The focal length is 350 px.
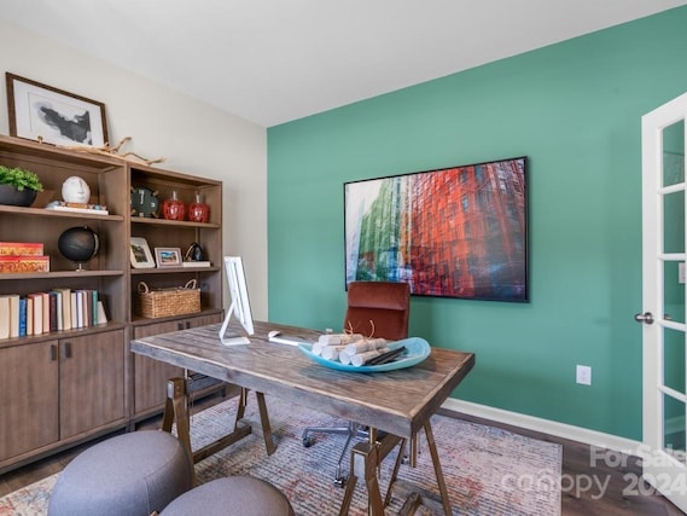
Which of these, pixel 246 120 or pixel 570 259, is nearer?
pixel 570 259

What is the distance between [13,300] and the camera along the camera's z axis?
6.13 ft

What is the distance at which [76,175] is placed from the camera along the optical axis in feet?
7.64

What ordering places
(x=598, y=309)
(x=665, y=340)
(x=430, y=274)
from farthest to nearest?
(x=430, y=274), (x=598, y=309), (x=665, y=340)

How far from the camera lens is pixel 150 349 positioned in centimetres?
163

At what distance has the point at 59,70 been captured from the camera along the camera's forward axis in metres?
2.24

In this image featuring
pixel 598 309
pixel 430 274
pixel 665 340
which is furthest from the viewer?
pixel 430 274

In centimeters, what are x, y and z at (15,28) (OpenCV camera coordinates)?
(-201, -141, 203)

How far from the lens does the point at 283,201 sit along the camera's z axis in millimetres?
3660

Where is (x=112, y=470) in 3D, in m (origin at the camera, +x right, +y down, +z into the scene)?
(-0.81, 0.75, 1.18)

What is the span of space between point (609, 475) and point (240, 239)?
3257 mm

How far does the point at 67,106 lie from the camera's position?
7.37ft

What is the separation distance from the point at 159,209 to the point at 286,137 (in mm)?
1538

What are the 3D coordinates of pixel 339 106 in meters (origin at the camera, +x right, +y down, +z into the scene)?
(-0.04, -1.42, 3.26)

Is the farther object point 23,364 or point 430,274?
point 430,274

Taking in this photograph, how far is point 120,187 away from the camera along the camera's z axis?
7.56 ft

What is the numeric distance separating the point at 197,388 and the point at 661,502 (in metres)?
2.92

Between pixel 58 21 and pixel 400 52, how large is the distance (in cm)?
216

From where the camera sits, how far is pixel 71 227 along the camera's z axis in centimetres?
225

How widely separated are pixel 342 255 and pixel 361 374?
2.01 meters

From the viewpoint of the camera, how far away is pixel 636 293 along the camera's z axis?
7.00ft

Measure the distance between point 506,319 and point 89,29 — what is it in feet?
11.0

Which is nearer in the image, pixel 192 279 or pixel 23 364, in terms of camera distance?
pixel 23 364
